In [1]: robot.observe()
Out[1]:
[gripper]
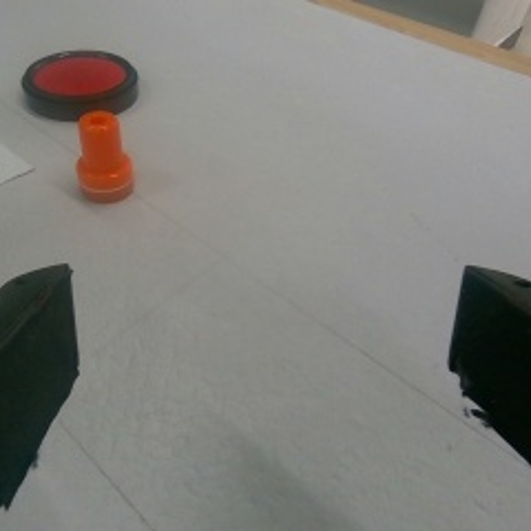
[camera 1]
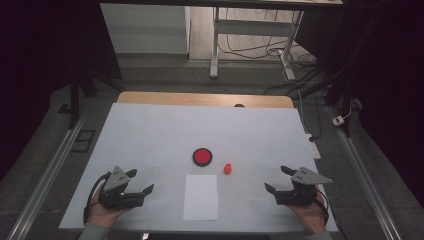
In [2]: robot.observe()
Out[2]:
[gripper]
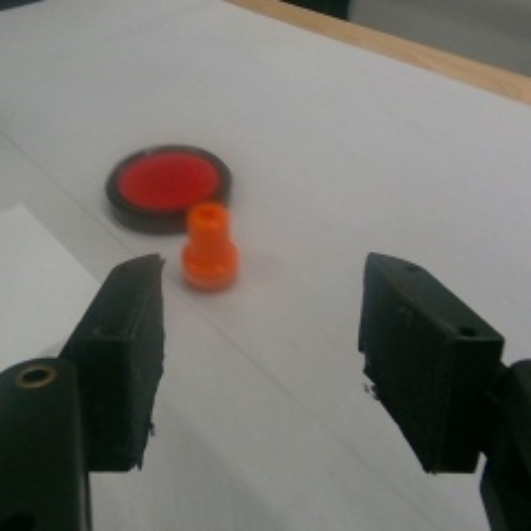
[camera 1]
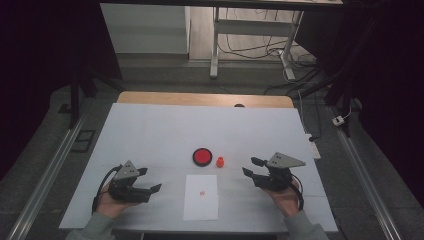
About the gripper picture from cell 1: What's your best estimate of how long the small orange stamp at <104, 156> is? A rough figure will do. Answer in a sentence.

The object referred to as the small orange stamp at <104, 156> is roughly 40 millimeters long.

